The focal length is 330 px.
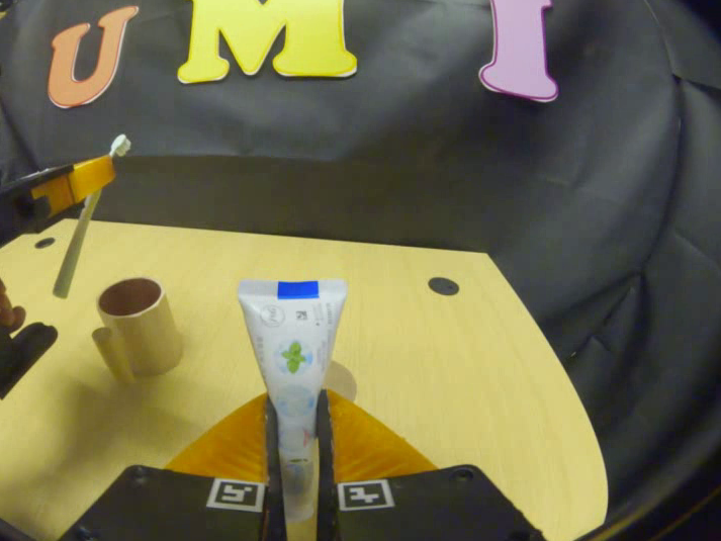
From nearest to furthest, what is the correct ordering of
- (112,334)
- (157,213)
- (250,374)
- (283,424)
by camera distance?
(283,424)
(112,334)
(250,374)
(157,213)

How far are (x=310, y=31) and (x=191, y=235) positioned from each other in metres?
0.50

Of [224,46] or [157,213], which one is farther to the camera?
[157,213]

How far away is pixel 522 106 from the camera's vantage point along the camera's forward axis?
0.46 meters

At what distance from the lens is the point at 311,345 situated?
0.374 ft

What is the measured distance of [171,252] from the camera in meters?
0.51

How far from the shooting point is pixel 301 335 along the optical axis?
4.43 inches

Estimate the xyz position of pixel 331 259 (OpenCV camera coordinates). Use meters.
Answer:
(-0.051, -0.022, 0.566)

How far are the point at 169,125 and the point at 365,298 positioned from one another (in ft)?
1.68

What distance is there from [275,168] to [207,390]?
1.439ft

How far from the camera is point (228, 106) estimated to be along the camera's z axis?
1.576 ft

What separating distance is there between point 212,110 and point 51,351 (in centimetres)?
52.7

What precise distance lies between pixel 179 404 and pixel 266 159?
471mm

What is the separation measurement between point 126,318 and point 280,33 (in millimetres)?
570

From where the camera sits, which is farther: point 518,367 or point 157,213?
point 157,213

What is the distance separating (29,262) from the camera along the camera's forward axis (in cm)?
39.2

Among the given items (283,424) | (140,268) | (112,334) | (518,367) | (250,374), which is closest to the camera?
(283,424)

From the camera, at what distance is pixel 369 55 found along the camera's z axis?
441 mm

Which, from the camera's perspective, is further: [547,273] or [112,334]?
[547,273]

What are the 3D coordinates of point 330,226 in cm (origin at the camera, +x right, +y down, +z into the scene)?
(-5.7, -9.7, 61.6)

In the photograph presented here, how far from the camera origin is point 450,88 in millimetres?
460

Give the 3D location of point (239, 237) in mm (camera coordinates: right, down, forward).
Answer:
(-233, -73, 592)

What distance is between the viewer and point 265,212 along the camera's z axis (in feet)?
1.95
